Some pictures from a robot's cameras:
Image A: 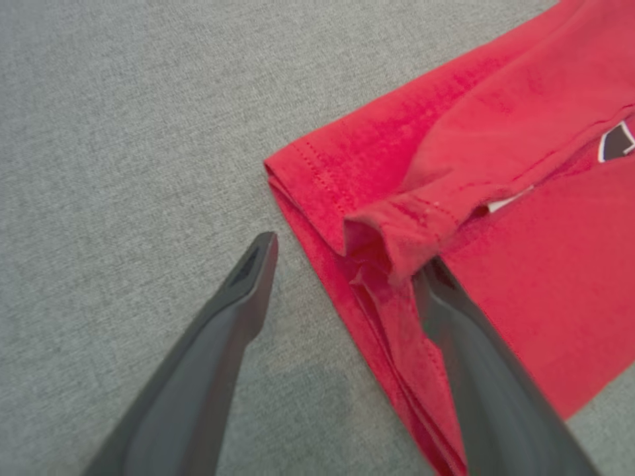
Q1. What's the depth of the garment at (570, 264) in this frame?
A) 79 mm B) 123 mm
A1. B

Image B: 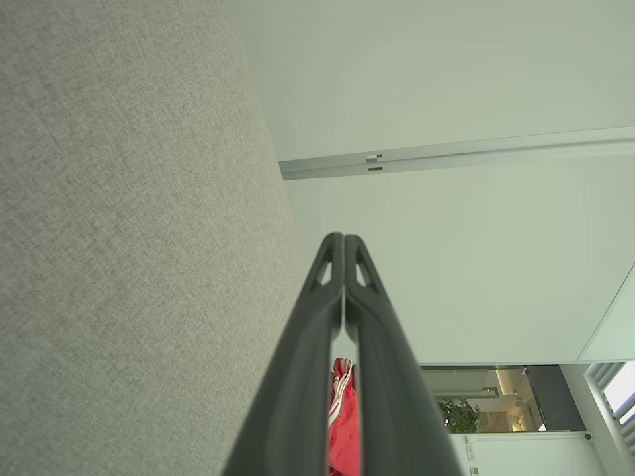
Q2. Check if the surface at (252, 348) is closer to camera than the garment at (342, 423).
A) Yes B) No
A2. A

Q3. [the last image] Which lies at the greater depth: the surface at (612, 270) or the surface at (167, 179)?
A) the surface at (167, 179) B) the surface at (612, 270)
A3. B

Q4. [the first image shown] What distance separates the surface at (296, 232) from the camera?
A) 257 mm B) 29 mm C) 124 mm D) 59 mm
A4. C

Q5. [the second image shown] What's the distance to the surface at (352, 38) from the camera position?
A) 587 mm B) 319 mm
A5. A

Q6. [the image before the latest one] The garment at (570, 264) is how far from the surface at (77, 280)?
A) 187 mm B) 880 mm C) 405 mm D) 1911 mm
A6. A

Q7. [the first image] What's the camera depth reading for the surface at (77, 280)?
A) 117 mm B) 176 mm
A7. A

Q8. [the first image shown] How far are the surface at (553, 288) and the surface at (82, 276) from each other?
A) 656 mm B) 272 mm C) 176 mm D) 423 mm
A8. C

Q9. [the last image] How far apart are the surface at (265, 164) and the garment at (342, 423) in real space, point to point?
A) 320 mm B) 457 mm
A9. B

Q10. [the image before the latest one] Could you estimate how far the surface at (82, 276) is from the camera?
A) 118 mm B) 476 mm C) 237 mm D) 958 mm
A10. A

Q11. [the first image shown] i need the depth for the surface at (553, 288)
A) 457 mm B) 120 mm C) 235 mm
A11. B

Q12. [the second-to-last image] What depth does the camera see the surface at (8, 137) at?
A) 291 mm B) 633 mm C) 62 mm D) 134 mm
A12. D

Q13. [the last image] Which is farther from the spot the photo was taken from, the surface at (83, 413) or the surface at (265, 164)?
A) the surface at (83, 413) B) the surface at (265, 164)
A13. B

